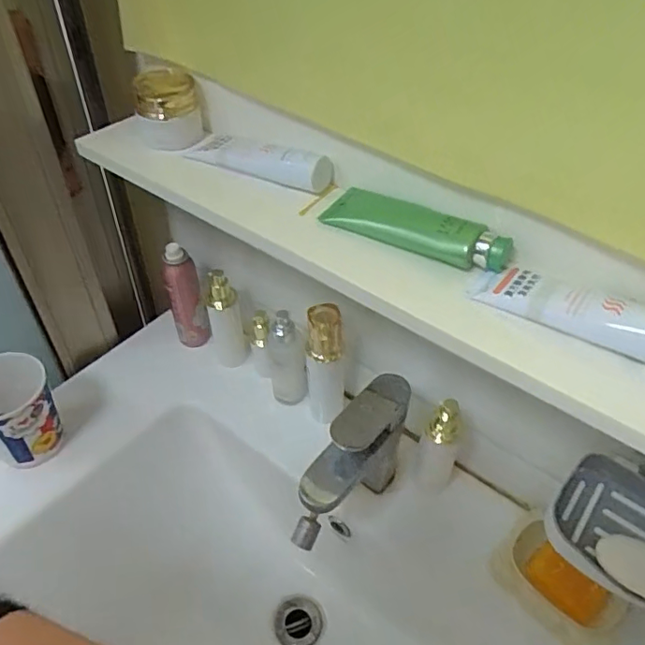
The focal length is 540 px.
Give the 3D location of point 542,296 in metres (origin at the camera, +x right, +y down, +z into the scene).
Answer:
(0.156, -0.019, 0.386)

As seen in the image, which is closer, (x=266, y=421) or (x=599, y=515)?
(x=599, y=515)

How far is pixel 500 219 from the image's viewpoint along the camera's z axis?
42.0 cm

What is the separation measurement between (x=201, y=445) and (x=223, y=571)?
17.2 cm

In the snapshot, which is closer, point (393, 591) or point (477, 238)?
point (477, 238)

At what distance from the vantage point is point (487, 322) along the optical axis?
0.407 m

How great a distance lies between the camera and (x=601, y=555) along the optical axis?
0.461 m

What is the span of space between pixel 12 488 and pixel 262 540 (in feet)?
1.034

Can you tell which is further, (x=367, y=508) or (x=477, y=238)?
(x=367, y=508)

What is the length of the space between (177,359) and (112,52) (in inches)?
15.55

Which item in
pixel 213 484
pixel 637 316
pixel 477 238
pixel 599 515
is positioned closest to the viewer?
pixel 637 316

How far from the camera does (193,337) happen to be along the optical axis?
77.5cm

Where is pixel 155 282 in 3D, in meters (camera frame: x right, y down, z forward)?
(-0.253, -0.061, 0.825)

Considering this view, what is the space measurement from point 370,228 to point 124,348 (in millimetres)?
476

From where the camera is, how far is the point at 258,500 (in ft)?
2.383

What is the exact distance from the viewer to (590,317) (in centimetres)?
36.7

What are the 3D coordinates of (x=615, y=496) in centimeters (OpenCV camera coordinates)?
(26.7, 15.8, 49.6)

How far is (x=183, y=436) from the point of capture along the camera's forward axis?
69.4 cm

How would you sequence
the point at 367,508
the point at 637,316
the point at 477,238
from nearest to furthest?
the point at 637,316
the point at 477,238
the point at 367,508

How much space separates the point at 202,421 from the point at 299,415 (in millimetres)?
125

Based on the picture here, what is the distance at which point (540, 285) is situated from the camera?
1.289ft

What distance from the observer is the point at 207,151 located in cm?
53.6

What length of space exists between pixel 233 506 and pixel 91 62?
0.570 metres
